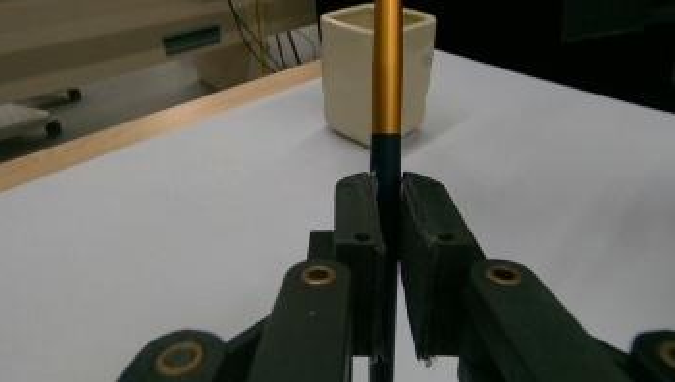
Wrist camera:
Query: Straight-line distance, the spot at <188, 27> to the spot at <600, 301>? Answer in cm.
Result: 148.6 cm
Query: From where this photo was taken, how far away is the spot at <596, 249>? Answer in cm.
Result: 27.9 cm
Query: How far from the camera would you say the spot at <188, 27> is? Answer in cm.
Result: 142.0 cm
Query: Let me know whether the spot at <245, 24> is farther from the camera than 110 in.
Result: no
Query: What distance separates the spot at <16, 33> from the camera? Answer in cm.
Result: 111.6 cm
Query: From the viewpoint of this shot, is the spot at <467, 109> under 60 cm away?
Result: yes
